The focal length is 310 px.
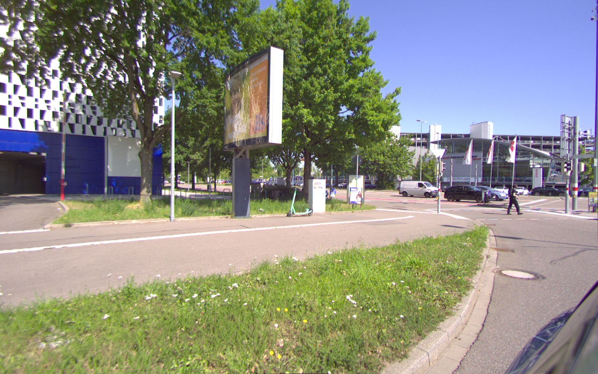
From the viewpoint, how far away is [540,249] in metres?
7.59

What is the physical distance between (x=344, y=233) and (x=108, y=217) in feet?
23.2

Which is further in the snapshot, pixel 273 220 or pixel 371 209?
pixel 371 209

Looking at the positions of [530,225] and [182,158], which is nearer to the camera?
[530,225]

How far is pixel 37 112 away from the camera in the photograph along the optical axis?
74.6 ft

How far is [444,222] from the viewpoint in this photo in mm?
11821

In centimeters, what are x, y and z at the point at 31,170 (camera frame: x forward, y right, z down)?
(2981, -2538, -125)

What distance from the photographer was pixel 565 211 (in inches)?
752

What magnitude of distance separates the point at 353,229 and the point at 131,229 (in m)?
6.28

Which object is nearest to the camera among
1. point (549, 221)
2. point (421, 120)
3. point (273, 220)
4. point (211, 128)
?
point (273, 220)

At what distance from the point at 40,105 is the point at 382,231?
2635 cm

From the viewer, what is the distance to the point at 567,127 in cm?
2085

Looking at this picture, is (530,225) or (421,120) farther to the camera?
(421,120)

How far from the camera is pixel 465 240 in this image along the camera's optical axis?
7.57m

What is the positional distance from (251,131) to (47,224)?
6.23 meters

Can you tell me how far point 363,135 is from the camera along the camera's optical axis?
21681 millimetres

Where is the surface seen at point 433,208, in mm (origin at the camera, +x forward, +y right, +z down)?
(22974, 10294, 1775)

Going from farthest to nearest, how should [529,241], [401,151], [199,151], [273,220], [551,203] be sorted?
[401,151]
[199,151]
[551,203]
[273,220]
[529,241]

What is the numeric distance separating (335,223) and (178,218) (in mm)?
5266

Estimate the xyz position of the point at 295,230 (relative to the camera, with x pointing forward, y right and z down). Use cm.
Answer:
(887, 1, 130)

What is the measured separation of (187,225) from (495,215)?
16.4 m

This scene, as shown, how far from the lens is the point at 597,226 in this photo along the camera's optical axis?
11.8m

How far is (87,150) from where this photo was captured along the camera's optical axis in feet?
81.2
